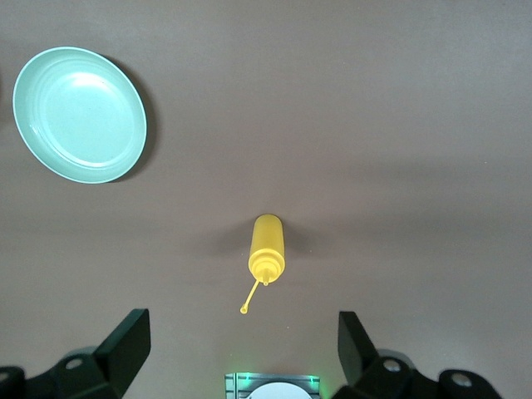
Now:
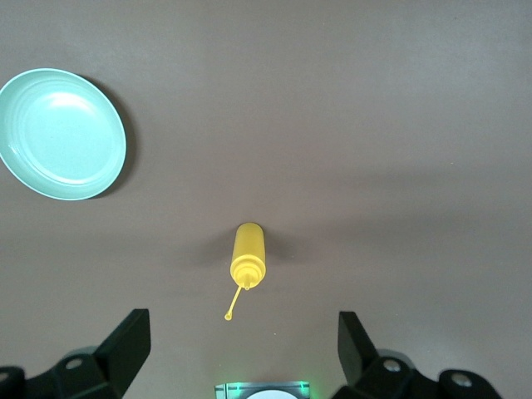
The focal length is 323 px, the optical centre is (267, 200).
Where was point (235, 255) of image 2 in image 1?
[254, 248]
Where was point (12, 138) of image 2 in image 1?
[34, 117]
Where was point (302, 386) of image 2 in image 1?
[311, 380]
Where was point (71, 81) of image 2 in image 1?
[93, 60]
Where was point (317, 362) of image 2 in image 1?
[329, 357]
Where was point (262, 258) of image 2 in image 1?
[281, 253]
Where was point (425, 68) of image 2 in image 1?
[465, 59]
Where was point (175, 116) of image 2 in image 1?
[198, 101]
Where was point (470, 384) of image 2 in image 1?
on the gripper
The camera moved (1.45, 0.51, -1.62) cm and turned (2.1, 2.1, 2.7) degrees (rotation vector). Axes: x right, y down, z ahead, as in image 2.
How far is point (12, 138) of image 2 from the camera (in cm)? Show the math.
Same point in image 1: (34, 117)
Lens distortion: small
Corrected for the turn = (34, 117) rotated by (-2.1, -2.1, -2.7) degrees = (14, 139)
Disparity in x = 14 - 12 = 2 px, too small to triangulate
Depth by eye ≈ 49.6 cm
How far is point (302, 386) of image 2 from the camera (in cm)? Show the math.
Same point in image 1: (311, 380)
Lens distortion: small
Corrected for the turn = (311, 380) rotated by (-2.1, -2.1, -2.7) degrees = (309, 393)
Disparity in x = 309 - 302 = 7 px, too small to triangulate
Depth by eye ≈ 67.0 cm
